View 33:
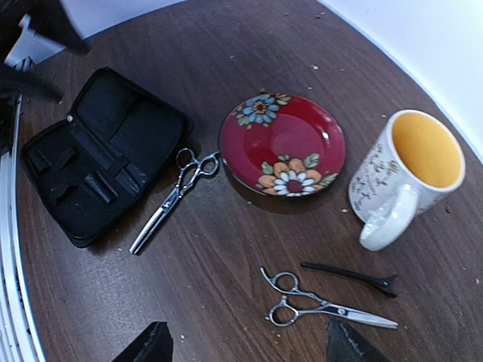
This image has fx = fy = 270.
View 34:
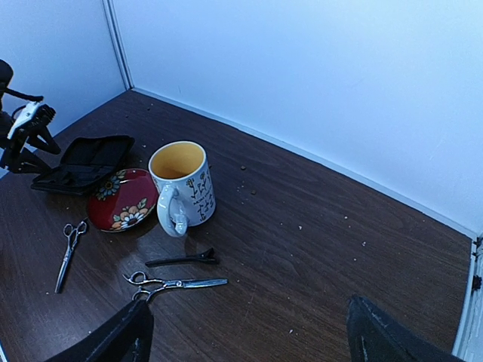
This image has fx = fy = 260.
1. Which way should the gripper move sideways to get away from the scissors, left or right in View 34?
right
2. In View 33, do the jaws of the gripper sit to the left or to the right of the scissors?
left
